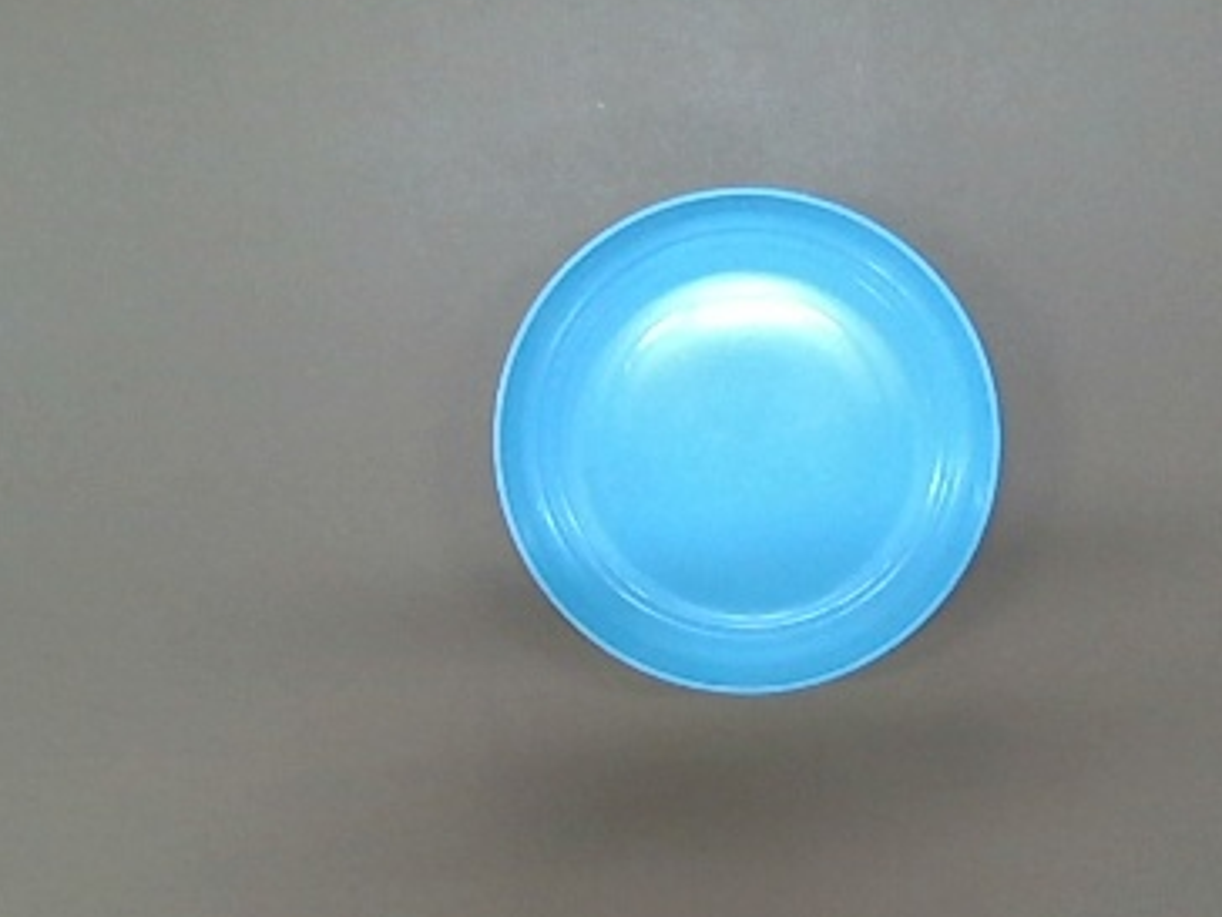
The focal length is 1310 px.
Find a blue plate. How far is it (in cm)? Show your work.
Position in the image: (746, 404)
Opposite edges: (495, 440), (998, 440)
Span in pixels = 998 - 495 = 503 px
Physical span ≈ 19.7 cm
Distance from the camera = focal length * physical span / span in pixels = 1310 * 19.7 / 503 = 51.3 cm
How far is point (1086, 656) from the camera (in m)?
0.549
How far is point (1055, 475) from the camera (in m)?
0.532
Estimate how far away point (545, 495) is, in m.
0.523
